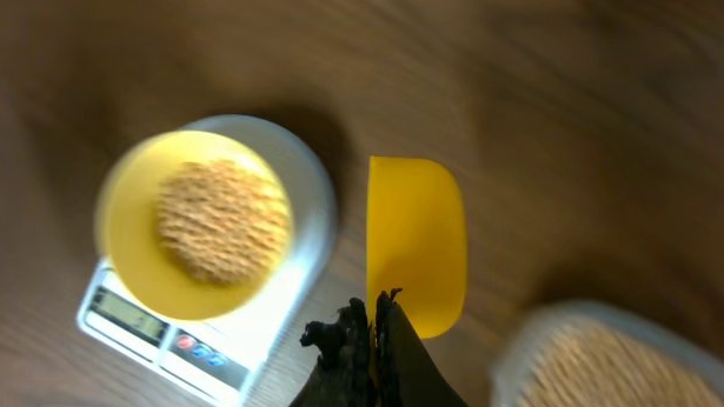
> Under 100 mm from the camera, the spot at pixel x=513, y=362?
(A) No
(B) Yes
A
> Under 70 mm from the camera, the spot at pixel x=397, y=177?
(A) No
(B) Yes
A
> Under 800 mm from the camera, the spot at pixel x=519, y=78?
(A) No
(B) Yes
B
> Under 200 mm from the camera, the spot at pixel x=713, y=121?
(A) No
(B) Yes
A
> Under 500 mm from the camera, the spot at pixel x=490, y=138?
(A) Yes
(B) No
A
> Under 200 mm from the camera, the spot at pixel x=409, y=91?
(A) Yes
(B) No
B
